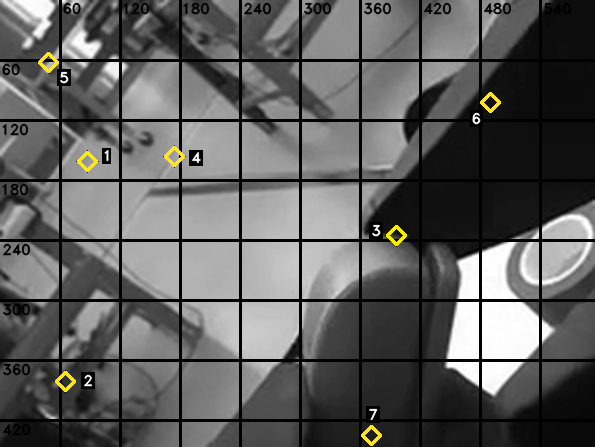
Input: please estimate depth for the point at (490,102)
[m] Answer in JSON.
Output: {"estimate_m": 0.10}
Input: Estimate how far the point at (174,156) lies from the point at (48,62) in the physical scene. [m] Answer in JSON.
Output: {"estimate_m": 0.86}
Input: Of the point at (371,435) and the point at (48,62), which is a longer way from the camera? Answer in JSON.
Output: {"estimate": "point at (48,62)"}
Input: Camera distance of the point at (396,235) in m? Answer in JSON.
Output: {"estimate_m": 0.10}
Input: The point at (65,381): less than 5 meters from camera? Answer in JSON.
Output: {"estimate": true}
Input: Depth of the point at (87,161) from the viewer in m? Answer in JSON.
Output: {"estimate_m": 4.32}
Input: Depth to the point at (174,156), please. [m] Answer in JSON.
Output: {"estimate_m": 4.62}
